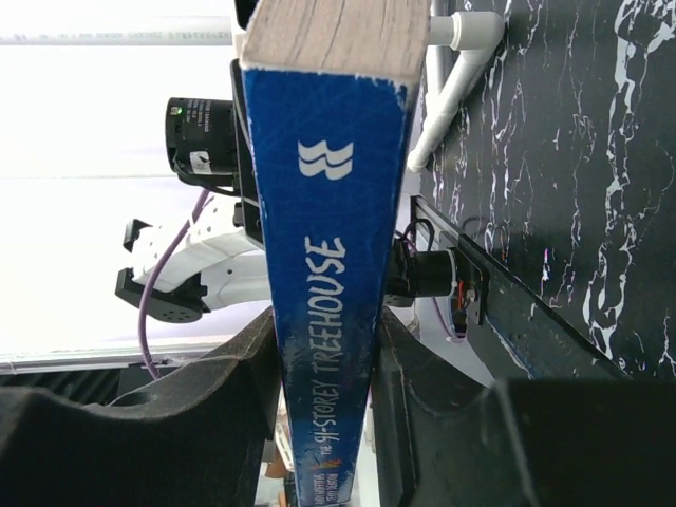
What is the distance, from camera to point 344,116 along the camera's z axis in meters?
0.062

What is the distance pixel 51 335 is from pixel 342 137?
109.3 cm

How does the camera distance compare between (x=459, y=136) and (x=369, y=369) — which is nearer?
(x=369, y=369)

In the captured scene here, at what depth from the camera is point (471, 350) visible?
58.2cm

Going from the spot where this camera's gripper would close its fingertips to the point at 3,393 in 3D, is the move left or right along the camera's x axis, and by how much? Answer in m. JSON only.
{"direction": "left", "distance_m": 0.020}

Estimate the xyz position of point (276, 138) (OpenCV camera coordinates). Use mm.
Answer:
(-9, -16, 65)

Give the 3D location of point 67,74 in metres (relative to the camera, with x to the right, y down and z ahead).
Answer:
(-0.470, -0.311, 0.801)

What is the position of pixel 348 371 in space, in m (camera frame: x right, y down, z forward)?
(0.003, 0.029, 0.113)

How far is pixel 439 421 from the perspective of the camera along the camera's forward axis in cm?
5.2

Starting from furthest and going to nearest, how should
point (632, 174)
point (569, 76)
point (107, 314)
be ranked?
point (107, 314) > point (569, 76) > point (632, 174)

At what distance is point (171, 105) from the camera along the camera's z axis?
0.330 metres

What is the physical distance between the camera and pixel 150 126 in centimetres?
83.1

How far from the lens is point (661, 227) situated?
9.41 inches

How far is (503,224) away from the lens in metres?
0.463

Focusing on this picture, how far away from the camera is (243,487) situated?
0.094 meters

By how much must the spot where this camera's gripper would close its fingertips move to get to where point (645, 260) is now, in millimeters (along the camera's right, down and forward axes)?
(178, -15, 103)

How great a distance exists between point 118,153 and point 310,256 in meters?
0.877

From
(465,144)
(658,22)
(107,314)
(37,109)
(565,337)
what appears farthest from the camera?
(107,314)

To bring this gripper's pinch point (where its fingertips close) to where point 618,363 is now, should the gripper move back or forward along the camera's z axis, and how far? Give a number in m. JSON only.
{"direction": "forward", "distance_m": 0.131}

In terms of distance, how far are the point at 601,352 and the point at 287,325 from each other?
281 mm

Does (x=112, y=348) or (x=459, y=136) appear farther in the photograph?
(x=112, y=348)

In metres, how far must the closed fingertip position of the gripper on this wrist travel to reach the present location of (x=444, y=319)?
0.578

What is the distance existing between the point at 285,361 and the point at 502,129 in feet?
1.353

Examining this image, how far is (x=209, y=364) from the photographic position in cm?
9.1

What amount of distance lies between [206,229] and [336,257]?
0.389 m

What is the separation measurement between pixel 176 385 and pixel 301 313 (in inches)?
1.10
